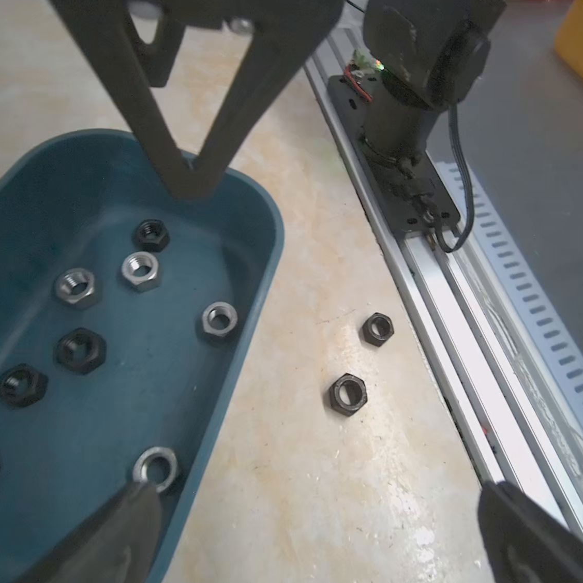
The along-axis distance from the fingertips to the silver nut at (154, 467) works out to 7.7 cm.
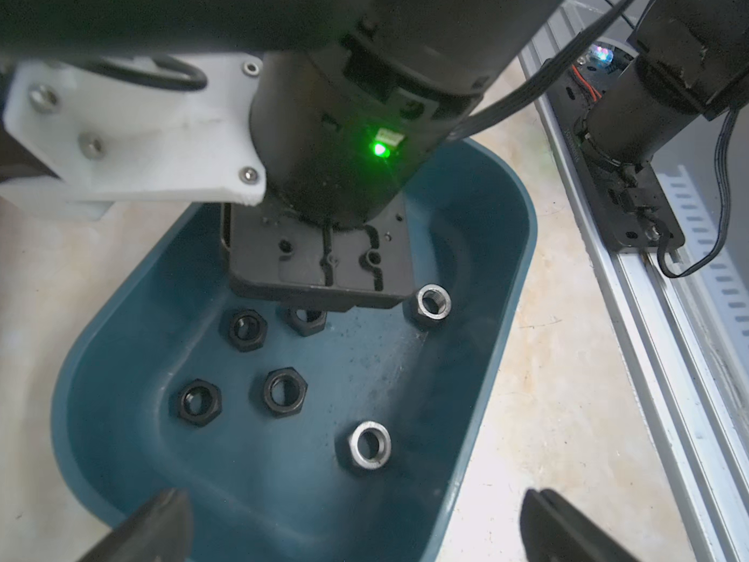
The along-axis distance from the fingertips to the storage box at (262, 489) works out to 6.5 cm.
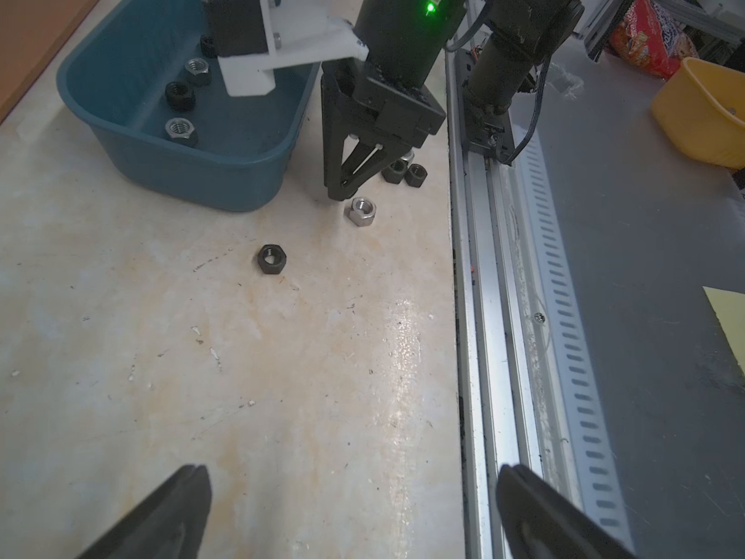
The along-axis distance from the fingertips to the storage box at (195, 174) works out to 18.5 cm.
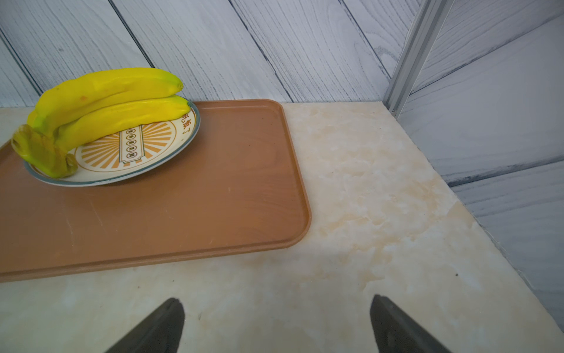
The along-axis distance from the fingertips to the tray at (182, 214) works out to 11.3 cm.
